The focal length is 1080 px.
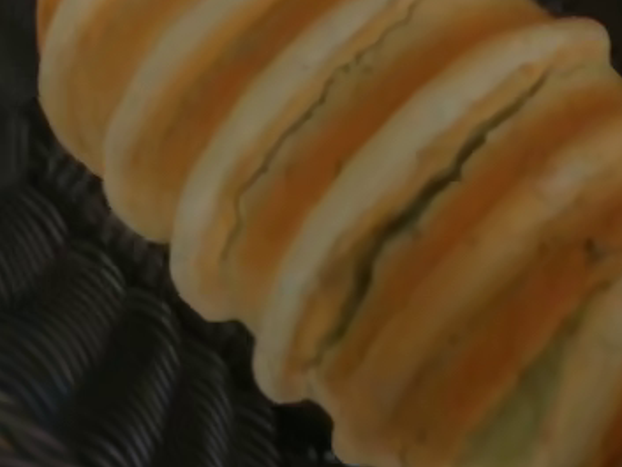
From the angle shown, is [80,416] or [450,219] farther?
[80,416]

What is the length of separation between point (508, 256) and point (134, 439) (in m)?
0.129

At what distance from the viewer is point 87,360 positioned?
0.788ft

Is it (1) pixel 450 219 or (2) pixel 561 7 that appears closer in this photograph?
(1) pixel 450 219

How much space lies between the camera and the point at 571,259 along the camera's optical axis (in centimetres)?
12.6

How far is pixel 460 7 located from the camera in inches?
5.50

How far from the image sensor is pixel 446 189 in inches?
5.19

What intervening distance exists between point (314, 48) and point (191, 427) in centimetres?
13.9

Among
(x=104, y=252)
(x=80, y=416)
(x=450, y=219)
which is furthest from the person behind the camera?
(x=104, y=252)

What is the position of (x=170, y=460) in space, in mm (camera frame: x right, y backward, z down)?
(-32, -239, 51)

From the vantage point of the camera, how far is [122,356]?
0.833 ft

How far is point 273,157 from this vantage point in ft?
0.465

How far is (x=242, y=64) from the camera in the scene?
14.5 centimetres

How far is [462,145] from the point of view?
0.131m

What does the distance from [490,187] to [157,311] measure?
0.542 ft

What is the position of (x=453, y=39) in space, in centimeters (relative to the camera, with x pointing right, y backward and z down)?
(1.8, -13.8, -2.4)

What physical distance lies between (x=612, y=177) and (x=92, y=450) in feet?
0.431

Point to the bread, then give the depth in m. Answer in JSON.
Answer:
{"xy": [444, 224], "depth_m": 0.131}
